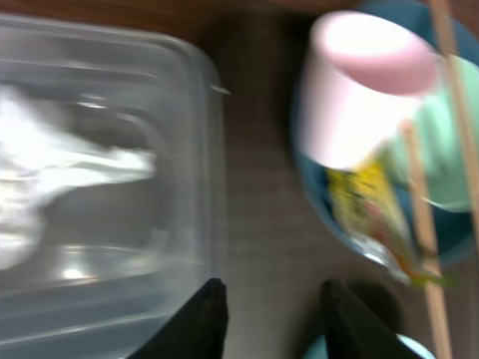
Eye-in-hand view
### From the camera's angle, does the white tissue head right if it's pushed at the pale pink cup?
Yes.

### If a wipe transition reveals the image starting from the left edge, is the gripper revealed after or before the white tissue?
After.

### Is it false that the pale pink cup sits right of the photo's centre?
No.

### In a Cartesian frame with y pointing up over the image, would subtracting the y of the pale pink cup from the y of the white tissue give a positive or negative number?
Negative.

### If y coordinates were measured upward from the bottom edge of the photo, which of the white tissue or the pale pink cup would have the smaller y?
The white tissue.

